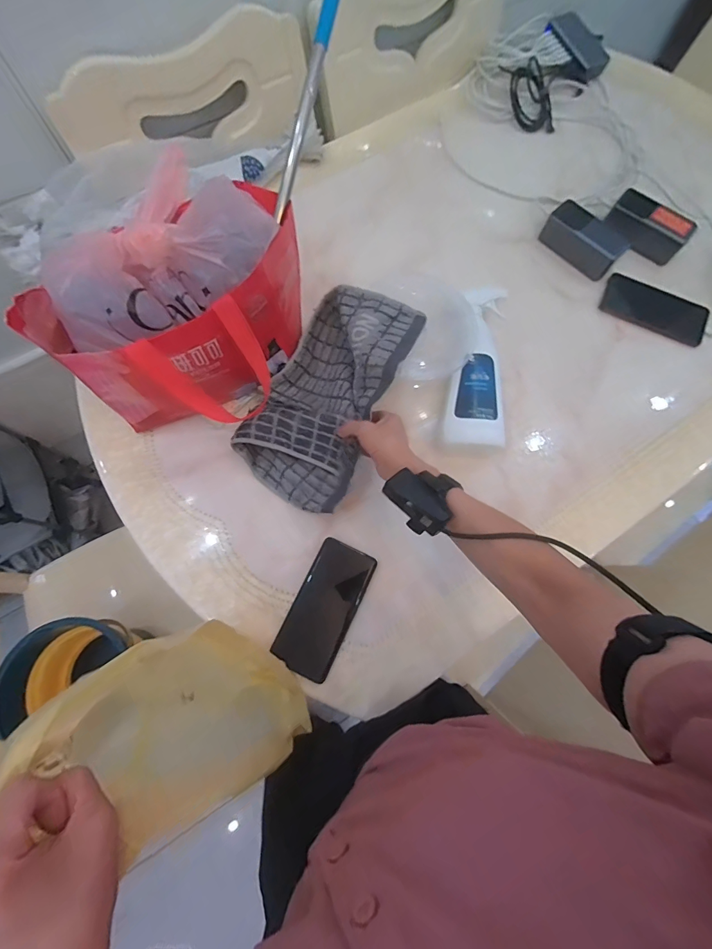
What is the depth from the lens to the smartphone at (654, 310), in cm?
65.1
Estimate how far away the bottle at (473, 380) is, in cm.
58.6
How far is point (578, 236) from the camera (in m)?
0.637
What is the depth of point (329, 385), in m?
0.493
